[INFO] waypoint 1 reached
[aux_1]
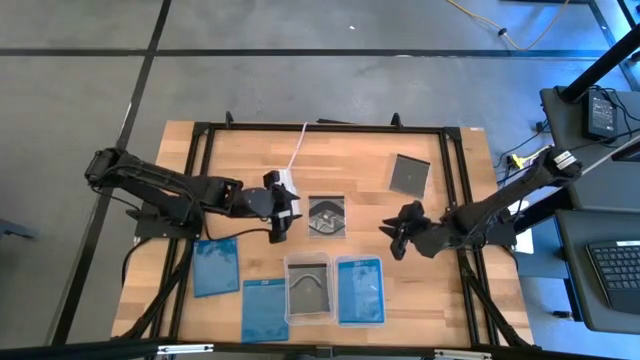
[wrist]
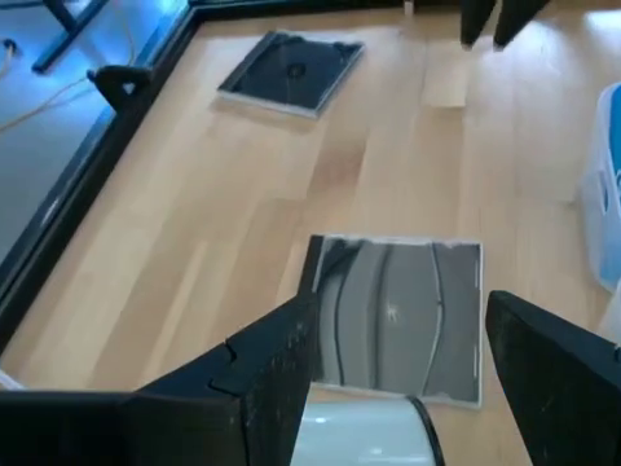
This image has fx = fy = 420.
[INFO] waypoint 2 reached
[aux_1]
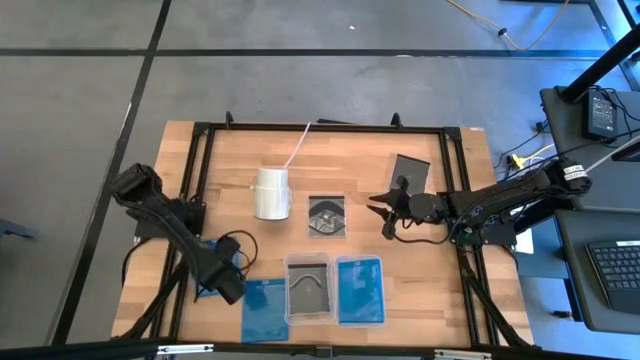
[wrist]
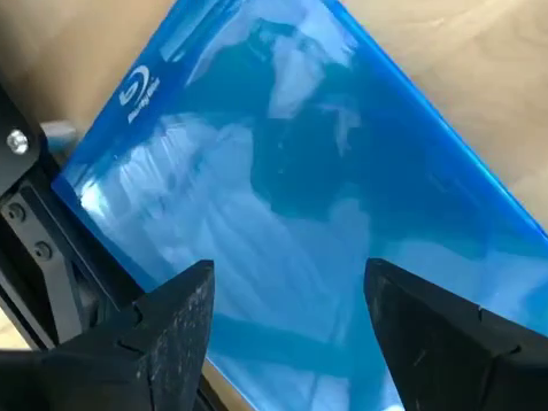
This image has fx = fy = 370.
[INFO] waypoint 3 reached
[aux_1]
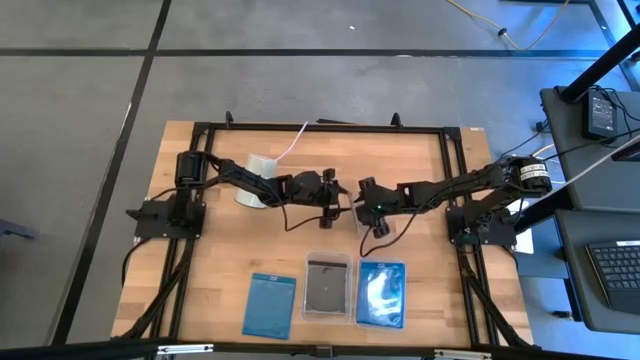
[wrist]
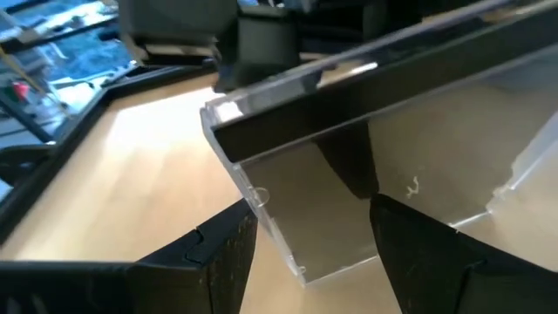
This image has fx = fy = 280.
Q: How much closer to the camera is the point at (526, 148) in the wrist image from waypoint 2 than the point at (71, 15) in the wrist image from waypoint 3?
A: 150.6 cm
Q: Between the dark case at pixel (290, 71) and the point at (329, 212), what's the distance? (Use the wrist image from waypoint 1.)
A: 22.3 cm
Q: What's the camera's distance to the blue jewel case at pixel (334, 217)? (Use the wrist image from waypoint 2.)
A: 13.4 cm
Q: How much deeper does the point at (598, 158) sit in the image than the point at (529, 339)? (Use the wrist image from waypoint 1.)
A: 20.3 cm
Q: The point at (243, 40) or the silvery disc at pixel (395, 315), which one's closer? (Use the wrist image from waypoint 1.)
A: The silvery disc at pixel (395, 315)
